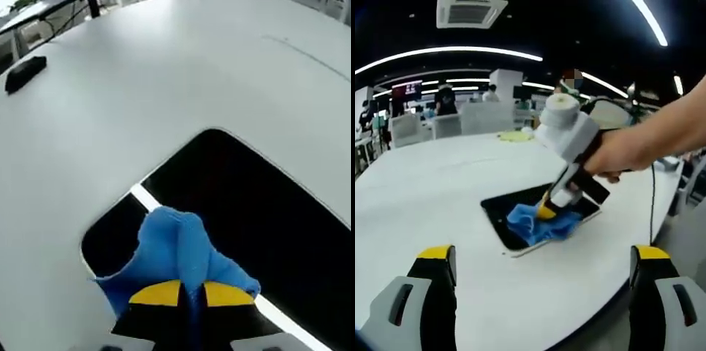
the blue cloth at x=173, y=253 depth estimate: 0.12 m
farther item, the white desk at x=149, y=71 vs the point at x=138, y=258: The white desk at x=149, y=71
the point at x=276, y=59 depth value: 0.27 m
